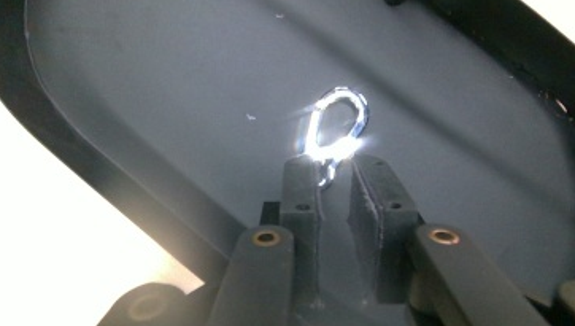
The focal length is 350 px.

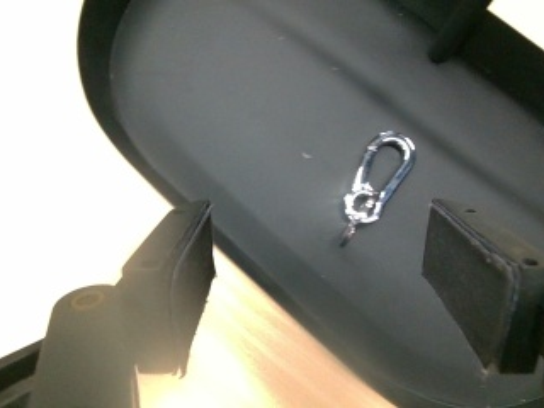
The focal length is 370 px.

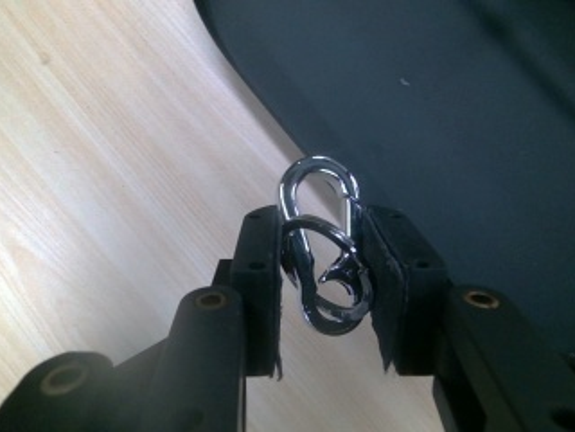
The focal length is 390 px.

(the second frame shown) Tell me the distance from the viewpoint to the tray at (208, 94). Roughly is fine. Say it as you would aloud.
Twenty centimetres

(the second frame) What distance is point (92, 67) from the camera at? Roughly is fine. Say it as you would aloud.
Nineteen centimetres

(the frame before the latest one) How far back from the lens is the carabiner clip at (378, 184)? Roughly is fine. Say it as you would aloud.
Eighteen centimetres

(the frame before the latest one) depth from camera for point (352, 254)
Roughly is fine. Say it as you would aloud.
Eighteen centimetres

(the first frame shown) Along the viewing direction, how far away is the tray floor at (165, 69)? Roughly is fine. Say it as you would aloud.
Sixteen centimetres

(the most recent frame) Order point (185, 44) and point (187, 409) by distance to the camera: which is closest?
Point (187, 409)

